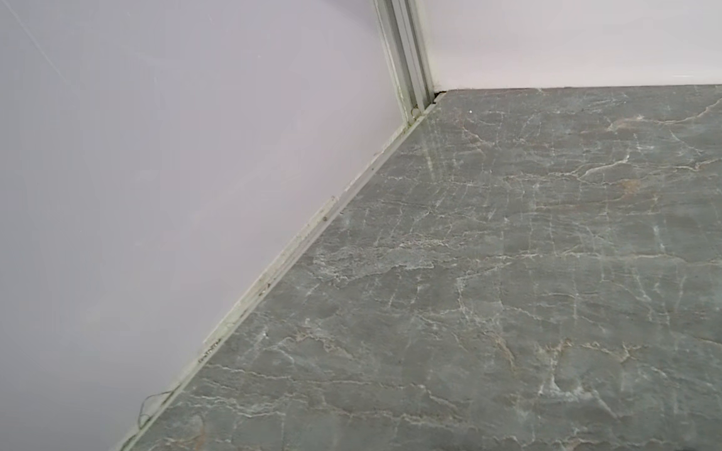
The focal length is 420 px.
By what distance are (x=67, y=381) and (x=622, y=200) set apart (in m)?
0.369

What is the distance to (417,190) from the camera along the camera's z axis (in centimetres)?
36.7

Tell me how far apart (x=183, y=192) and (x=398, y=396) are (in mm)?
213

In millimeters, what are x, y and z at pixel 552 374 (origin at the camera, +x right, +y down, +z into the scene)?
(96, 70, 197)

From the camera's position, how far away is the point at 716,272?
20.1 cm

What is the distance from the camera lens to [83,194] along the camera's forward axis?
0.294m

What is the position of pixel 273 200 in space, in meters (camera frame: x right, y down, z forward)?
(-0.071, -0.020, 0.394)

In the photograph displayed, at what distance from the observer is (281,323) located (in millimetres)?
297

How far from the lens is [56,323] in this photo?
286 millimetres

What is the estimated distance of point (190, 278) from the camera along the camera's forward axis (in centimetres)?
34.4

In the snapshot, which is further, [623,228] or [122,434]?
[122,434]

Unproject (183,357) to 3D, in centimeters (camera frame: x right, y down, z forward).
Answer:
(-12.6, 9.1, 34.1)

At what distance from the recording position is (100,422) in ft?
0.988

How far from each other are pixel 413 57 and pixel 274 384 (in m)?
0.385

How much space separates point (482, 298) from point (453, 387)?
2.34 inches

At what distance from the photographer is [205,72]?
0.344m

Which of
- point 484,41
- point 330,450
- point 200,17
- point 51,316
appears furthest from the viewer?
point 484,41

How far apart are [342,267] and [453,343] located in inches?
4.43

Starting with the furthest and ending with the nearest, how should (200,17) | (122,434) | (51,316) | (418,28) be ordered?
1. (418,28)
2. (200,17)
3. (122,434)
4. (51,316)

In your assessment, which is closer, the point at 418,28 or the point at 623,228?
the point at 623,228

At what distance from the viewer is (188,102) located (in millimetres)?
337

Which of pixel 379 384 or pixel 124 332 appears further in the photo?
pixel 124 332

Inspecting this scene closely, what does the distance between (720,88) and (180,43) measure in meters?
0.442
